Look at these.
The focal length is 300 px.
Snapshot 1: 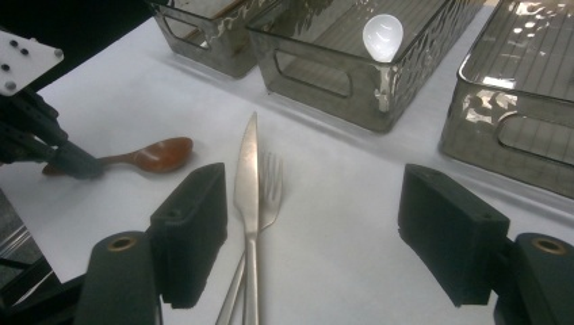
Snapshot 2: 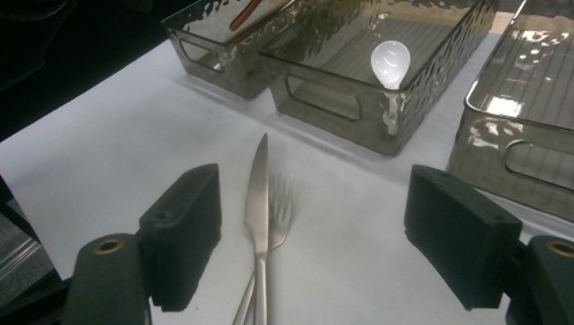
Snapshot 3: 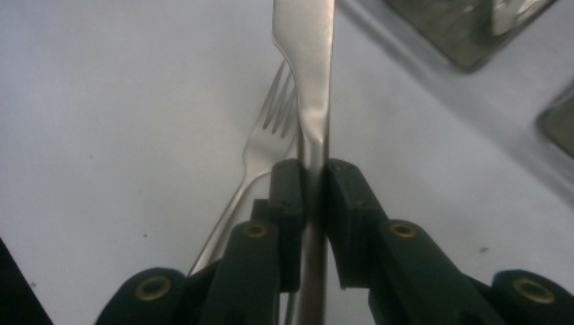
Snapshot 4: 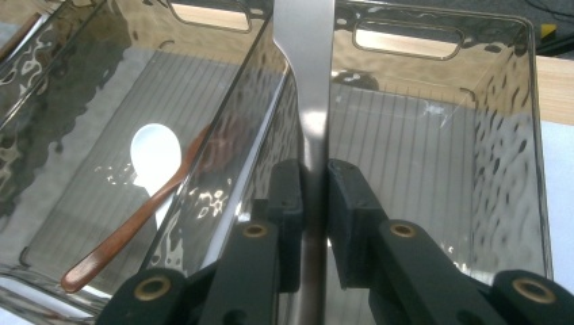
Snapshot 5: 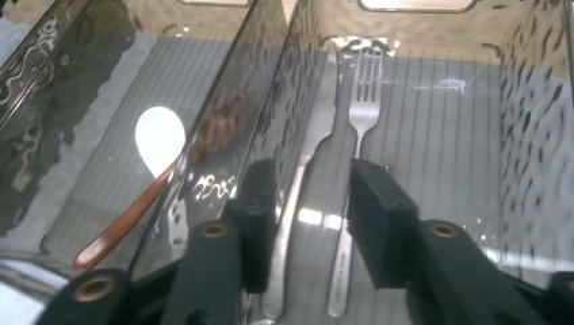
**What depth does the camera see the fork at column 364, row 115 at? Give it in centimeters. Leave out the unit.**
23.7

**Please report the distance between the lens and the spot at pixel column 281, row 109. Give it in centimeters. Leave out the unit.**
19.9

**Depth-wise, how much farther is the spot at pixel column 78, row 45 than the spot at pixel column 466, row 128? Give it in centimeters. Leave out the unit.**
5.2

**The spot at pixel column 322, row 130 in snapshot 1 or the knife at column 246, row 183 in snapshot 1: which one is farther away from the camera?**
spot at pixel column 322, row 130 in snapshot 1

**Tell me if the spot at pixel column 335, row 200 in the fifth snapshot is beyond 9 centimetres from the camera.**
yes

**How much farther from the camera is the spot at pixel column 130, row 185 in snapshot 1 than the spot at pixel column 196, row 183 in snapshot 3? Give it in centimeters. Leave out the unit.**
12.3

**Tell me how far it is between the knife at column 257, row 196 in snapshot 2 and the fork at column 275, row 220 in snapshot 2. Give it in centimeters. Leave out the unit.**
2.5

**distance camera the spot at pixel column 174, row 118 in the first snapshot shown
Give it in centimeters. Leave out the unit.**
33.9

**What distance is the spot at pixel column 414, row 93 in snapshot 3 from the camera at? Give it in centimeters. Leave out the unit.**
17.3

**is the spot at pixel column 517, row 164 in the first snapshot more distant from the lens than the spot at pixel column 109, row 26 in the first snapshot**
no

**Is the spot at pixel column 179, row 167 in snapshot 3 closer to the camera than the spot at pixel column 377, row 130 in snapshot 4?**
yes

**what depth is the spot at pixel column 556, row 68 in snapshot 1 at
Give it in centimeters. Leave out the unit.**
27.2

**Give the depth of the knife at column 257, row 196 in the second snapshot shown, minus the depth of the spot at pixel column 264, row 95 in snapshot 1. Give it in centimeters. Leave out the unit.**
-7.8

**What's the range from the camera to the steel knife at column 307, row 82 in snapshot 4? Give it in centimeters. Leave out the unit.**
8.3

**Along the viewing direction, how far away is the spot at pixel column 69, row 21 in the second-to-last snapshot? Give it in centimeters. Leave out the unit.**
26.3

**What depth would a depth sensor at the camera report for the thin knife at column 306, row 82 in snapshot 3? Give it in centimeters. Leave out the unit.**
8.6

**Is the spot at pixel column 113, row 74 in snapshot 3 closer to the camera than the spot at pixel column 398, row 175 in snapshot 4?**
yes

